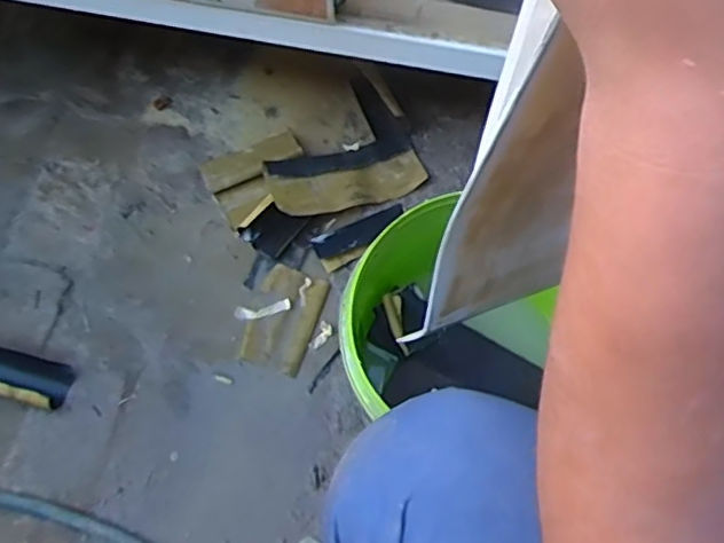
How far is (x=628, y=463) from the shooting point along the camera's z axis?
0.23m

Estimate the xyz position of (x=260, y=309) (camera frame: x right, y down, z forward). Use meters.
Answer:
(-0.135, 0.051, 0.888)

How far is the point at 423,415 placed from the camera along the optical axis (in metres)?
0.38

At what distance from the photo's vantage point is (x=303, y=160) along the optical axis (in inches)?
37.89

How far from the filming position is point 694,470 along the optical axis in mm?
224

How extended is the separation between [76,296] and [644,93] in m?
0.84

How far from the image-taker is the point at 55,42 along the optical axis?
3.348ft

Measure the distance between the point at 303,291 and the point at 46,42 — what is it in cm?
56.1

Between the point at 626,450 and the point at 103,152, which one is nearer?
the point at 626,450

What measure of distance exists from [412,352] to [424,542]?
0.40 metres

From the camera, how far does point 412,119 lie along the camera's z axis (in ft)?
3.26

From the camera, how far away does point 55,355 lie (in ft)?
2.69

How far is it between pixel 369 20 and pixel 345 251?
12.61 inches

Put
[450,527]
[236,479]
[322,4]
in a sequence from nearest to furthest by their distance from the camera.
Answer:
[450,527], [322,4], [236,479]

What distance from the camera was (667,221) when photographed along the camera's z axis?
0.568 feet

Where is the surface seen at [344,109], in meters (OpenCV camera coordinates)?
(-0.027, -0.248, 1.024)

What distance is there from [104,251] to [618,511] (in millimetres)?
798

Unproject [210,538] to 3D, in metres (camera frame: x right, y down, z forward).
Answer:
(-0.169, 0.298, 0.745)

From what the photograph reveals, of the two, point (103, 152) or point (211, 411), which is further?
point (103, 152)

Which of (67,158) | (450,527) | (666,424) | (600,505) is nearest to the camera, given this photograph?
(666,424)

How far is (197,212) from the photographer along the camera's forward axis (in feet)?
3.08

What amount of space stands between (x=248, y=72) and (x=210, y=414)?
1.708 ft

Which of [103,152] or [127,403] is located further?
[103,152]
